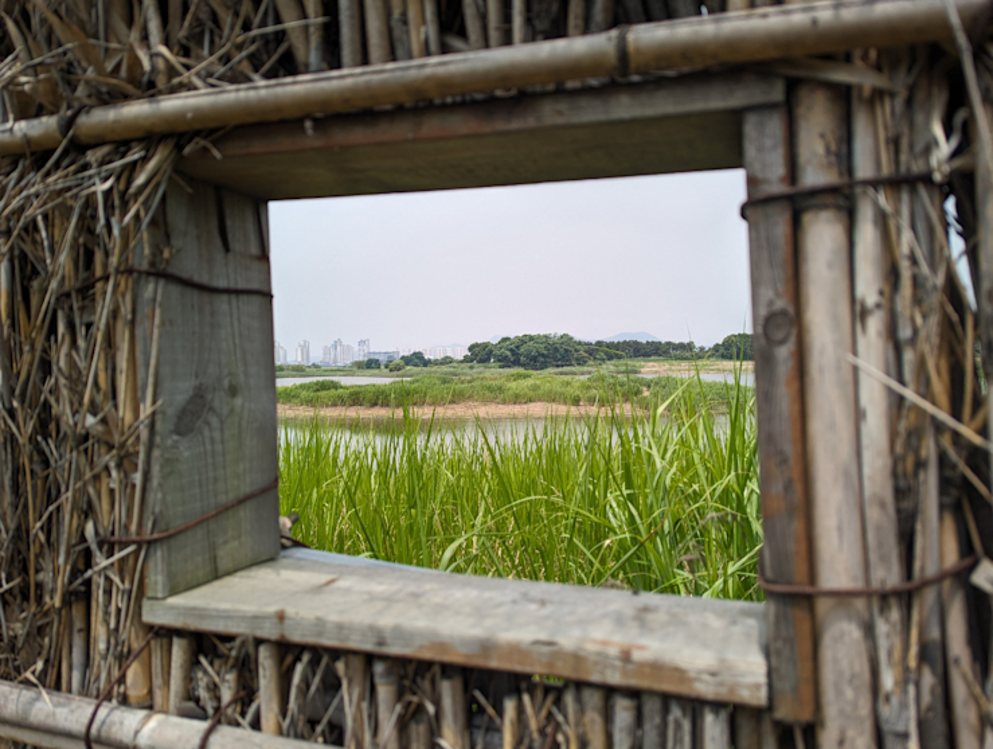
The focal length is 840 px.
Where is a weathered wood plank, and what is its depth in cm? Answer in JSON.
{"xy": [488, 625], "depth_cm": 65.6}
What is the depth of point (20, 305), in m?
0.805
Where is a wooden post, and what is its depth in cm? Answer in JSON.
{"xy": [780, 413], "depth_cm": 59.9}
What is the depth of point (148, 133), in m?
0.734
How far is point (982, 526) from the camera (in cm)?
58.9
